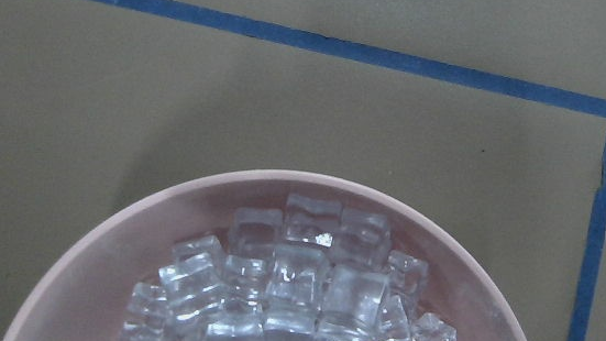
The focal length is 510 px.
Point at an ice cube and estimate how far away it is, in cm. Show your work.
Pixel: (311, 218)
Endpoints: (285, 216), (339, 225)
Span in the image = sqrt((339 - 285)**2 + (225 - 216)**2) = 55 px
True span ~ 2.4 cm
Depth = focal length * true span / span in the image = 510 * 2.4 / 55 = 22.3 cm
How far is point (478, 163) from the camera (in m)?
0.286
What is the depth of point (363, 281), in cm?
22.3
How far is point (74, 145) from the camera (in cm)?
28.0
